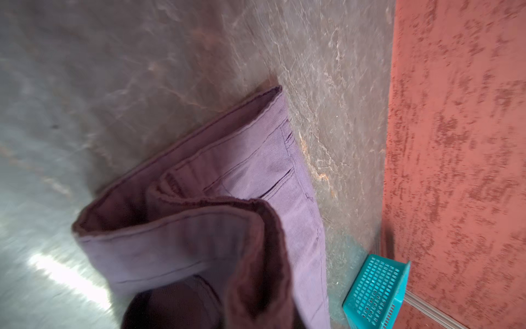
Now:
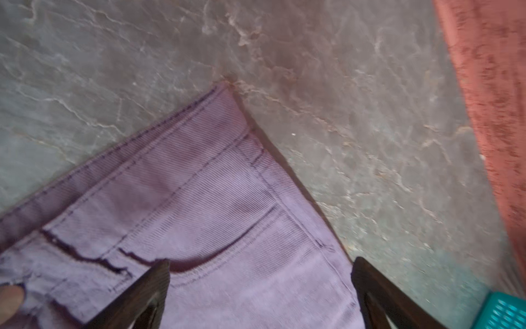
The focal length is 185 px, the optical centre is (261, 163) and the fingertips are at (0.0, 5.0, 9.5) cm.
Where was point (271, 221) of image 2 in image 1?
[287, 179]
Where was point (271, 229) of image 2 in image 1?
[286, 184]
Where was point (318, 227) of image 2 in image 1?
[308, 185]
